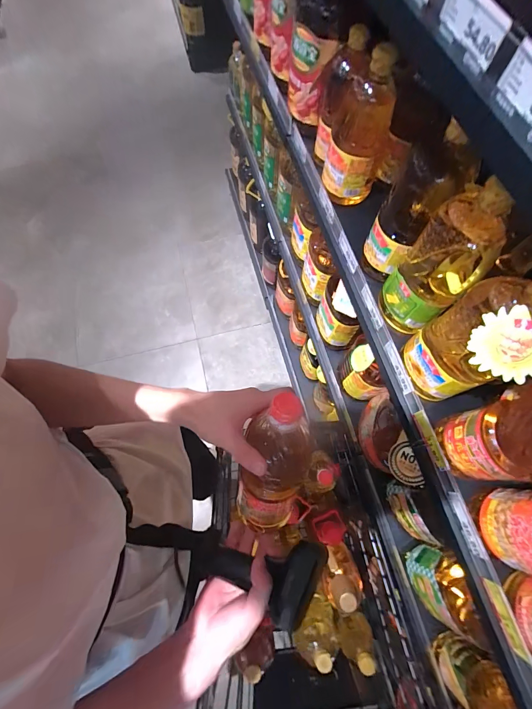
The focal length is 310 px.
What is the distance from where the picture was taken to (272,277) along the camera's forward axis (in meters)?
1.389

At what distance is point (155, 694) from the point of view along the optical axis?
12.31 inches

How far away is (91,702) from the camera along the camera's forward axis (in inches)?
12.08

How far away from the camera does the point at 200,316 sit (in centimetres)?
155.4

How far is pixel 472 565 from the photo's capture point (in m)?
0.475

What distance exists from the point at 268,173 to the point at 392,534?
121.0 centimetres

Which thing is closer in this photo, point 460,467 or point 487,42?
point 487,42

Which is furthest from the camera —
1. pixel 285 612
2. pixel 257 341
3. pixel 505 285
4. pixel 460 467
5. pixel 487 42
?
pixel 257 341

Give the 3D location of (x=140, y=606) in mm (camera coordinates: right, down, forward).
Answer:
(-155, 310, 381)

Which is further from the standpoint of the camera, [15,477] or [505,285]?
[505,285]

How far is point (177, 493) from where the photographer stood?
49.6cm

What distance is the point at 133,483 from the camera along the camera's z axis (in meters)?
0.425

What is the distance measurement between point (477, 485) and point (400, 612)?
0.599 meters

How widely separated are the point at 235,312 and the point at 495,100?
1.318 meters

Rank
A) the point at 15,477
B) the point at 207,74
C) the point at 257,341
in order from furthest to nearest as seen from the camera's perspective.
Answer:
the point at 207,74 > the point at 257,341 > the point at 15,477

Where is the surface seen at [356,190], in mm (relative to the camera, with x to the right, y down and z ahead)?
(192, -350, 658)

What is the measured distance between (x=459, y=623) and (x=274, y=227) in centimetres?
125.3

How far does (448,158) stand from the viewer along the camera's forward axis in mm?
424

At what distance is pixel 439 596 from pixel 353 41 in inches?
42.52

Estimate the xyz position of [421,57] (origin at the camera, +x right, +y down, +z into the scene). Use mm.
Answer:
(265, -504, 524)

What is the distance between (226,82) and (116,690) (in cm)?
273.9

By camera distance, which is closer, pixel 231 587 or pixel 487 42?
pixel 487 42

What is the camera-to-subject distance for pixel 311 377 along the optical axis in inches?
49.97
